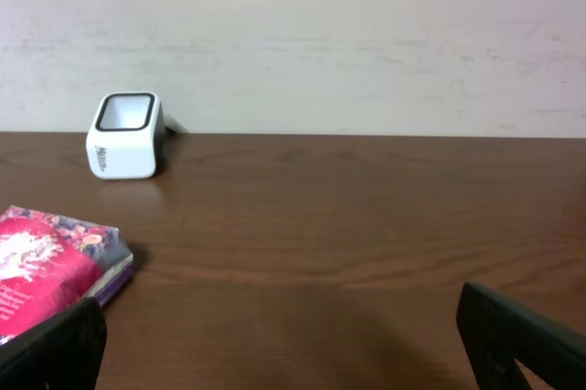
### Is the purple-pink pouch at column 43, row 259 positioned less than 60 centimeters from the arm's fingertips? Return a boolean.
True

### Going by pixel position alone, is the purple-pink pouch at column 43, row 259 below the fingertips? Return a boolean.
False

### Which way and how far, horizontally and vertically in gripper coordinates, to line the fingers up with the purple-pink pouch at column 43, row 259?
Left by 17.1 centimeters, then down by 8.2 centimeters

